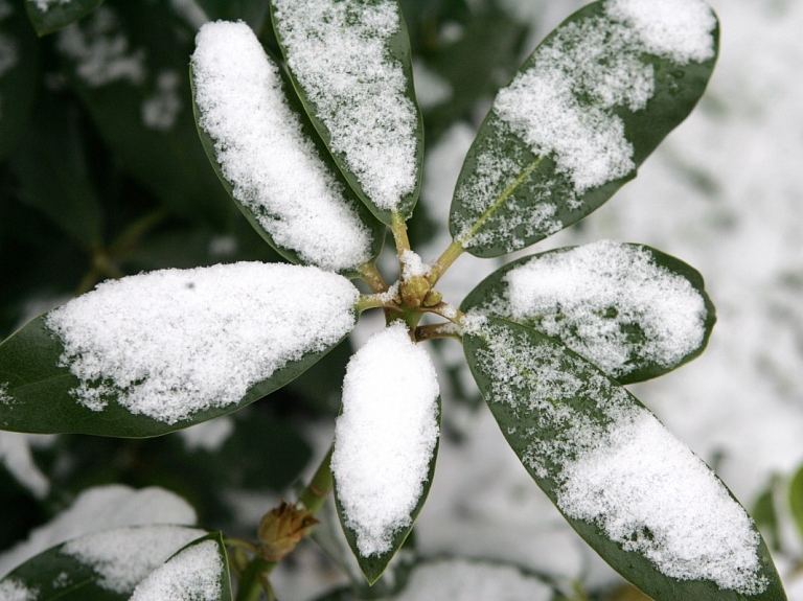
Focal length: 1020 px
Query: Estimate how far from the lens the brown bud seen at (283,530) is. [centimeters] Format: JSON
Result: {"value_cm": 30.2}
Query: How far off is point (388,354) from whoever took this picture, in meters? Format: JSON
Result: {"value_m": 0.271}
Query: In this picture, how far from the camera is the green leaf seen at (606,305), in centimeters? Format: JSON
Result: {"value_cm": 28.7}
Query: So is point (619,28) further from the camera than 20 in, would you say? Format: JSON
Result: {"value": false}
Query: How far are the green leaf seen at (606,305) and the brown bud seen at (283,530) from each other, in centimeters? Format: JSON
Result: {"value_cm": 11.5}
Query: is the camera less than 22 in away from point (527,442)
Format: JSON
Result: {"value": true}
